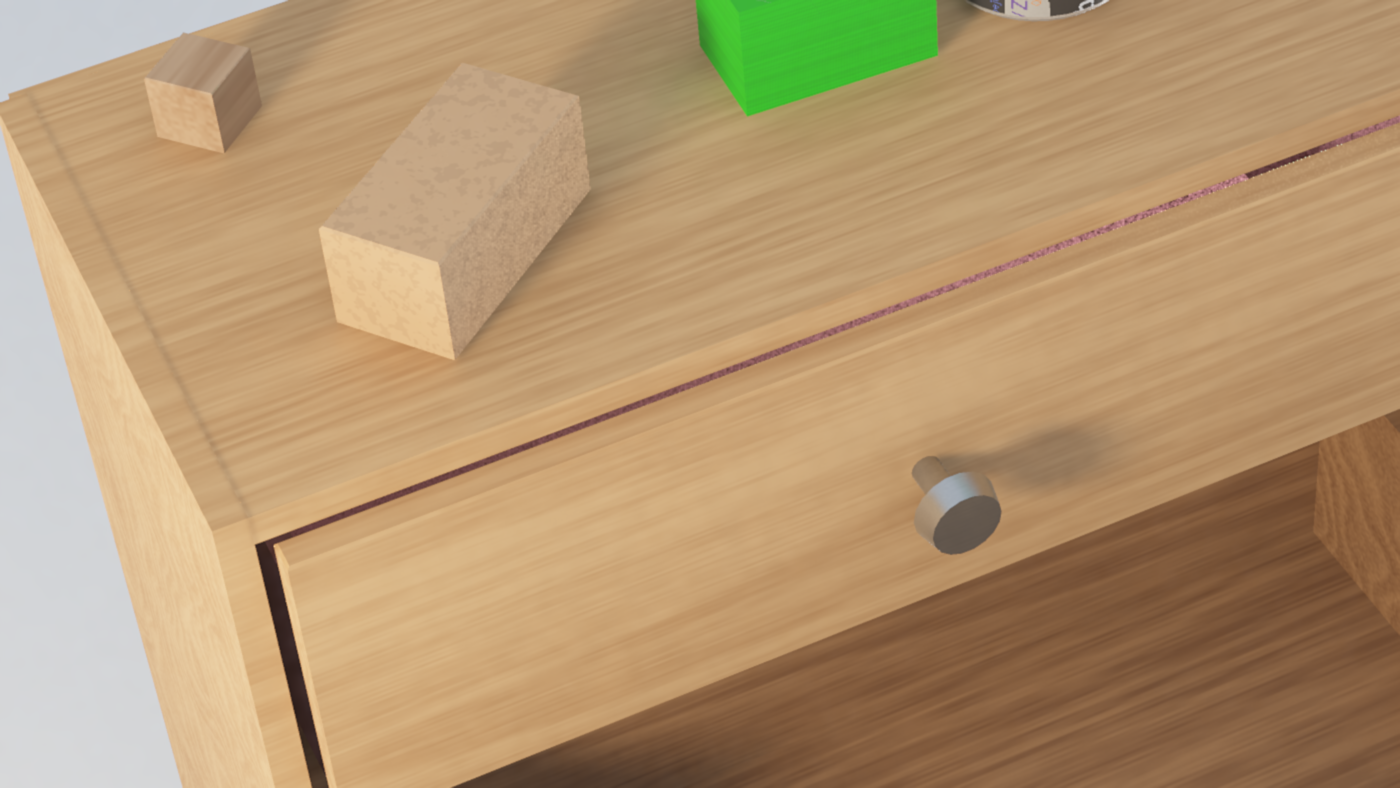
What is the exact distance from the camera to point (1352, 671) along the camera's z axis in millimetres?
1294

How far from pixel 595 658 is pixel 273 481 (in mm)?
131

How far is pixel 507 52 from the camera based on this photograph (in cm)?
116.2

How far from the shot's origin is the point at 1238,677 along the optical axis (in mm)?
1296

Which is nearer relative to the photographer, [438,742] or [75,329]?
[438,742]

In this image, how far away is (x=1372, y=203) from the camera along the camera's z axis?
3.697 ft

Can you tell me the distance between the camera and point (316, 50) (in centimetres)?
117.0

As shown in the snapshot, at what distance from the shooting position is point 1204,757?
1271 millimetres

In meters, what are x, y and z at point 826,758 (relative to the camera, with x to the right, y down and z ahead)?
(0.046, 0.132, 1.283)

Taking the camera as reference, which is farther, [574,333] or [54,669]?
[54,669]

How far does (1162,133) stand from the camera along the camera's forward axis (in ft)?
3.640

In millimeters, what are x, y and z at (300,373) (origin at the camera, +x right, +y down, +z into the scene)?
(-119, -6, 1060)

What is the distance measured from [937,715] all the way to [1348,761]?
0.148 metres

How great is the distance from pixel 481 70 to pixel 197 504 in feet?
0.549

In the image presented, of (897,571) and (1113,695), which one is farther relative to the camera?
(1113,695)

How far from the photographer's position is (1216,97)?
1120 mm

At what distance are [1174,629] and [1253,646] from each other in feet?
0.098

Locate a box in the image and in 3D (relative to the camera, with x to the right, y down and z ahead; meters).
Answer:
[456, 210], at (-0.072, -0.054, 1.048)
